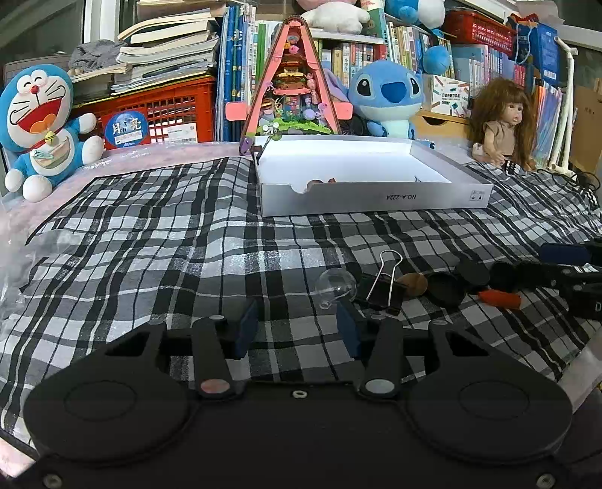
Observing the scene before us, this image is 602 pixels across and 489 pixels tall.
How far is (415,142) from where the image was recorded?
0.479 m

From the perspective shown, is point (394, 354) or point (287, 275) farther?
point (287, 275)

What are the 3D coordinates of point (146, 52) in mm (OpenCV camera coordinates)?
(-290, -350, 388)

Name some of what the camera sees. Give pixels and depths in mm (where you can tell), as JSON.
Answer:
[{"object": "black binder clip", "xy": [383, 289], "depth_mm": 190}, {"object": "clear plastic ball", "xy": [335, 287]}, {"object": "shallow white box", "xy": [376, 196], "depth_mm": 280}]

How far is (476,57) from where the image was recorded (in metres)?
0.521

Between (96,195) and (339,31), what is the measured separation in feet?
1.872

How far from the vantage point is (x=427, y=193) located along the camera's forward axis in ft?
0.952

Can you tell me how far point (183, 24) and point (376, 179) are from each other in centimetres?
44.8

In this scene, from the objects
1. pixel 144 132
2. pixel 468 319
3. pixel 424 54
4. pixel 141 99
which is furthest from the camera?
pixel 424 54

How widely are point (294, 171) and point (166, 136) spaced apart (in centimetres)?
30.7

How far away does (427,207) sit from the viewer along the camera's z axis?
11.78 inches

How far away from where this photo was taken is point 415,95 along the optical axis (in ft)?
1.443

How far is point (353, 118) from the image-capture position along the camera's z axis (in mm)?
502

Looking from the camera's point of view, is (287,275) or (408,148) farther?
(408,148)

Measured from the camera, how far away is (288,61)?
0.410 metres

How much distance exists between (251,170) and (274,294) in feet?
0.775

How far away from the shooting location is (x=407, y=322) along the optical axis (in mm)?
171

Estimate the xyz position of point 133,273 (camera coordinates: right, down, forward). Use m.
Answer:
(-0.124, 0.028, 0.183)
